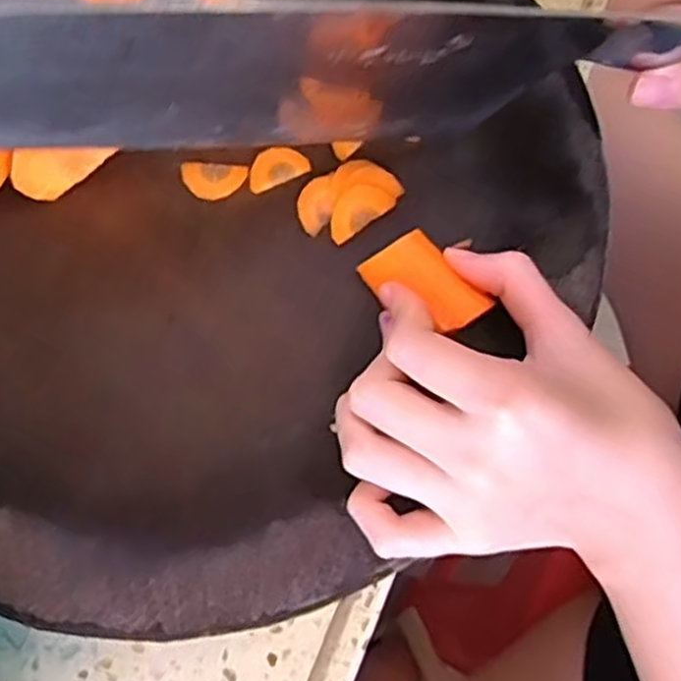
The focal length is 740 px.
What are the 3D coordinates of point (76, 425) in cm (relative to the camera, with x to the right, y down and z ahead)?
(-9.7, 3.0, 27.3)

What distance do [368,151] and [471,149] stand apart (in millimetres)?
41

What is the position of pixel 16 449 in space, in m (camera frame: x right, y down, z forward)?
(-0.118, 0.039, 0.270)

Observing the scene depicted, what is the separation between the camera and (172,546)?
10.33 inches

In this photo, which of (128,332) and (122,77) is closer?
(122,77)

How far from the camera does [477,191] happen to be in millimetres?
288

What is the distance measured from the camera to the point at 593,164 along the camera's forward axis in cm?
29.5

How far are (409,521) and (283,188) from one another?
136 millimetres

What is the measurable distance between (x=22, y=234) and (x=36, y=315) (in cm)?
3.6

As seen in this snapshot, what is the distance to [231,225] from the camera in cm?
29.3

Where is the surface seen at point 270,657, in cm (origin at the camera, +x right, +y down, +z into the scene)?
(-2.7, 11.9, 29.7)

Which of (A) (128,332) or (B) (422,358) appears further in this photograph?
(A) (128,332)

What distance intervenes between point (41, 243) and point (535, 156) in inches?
7.89

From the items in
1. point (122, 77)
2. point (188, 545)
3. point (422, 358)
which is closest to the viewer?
point (122, 77)

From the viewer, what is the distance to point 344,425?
9.85 inches

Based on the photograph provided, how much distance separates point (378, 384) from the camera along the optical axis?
246 mm

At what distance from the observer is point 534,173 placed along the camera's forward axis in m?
0.29

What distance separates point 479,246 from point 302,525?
12.2 cm

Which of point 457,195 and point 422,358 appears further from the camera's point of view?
point 457,195

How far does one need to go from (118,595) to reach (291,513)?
0.210 feet

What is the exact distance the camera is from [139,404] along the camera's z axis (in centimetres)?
27.4

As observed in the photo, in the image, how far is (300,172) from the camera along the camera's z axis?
297 millimetres

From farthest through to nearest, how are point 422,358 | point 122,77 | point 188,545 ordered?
point 188,545 > point 422,358 > point 122,77
